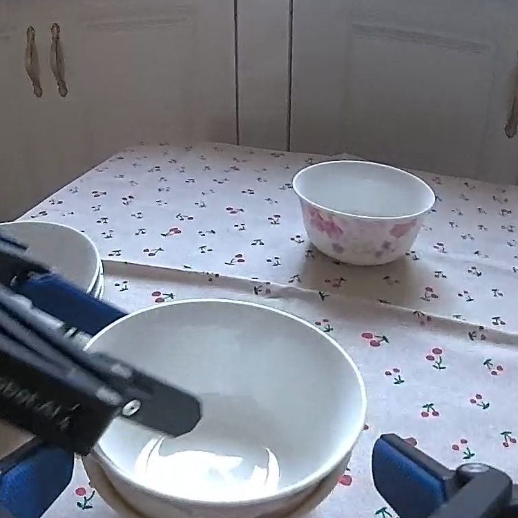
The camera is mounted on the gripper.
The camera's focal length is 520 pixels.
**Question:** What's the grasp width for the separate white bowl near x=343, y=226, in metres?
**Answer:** Maybe 0.09 m.

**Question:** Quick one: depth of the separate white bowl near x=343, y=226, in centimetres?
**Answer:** 35 cm or so.

